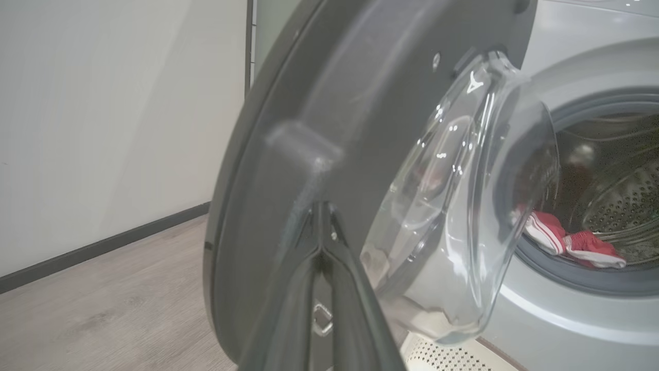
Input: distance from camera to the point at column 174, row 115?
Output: 0.709 meters.
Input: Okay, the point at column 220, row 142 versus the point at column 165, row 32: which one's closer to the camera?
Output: The point at column 165, row 32.
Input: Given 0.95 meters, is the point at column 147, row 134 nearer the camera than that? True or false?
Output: True.
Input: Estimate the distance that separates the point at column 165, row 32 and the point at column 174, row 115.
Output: 0.207 meters.
